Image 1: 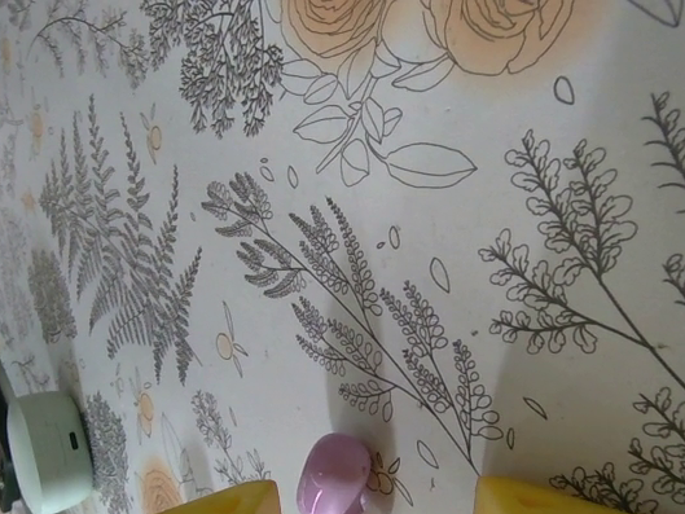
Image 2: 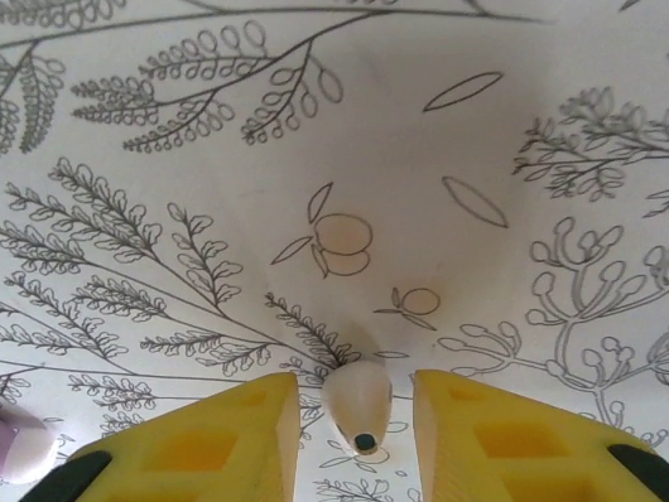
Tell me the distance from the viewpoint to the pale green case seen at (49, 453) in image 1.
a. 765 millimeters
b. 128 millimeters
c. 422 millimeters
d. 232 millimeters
d

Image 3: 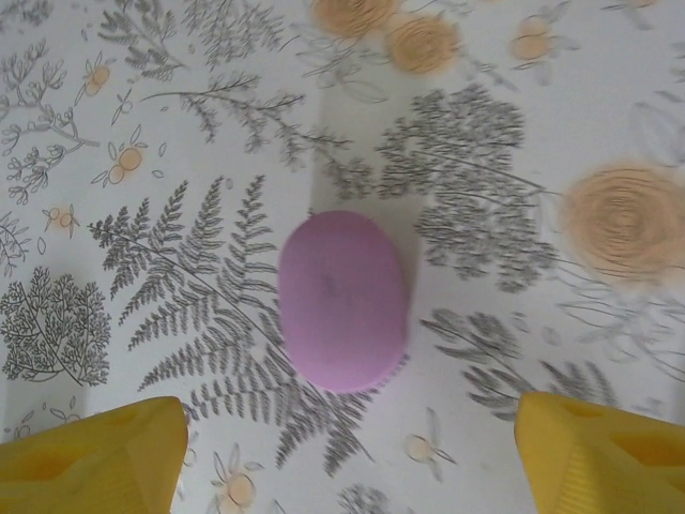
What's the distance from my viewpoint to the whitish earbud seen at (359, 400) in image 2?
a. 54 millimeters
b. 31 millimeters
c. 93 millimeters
c

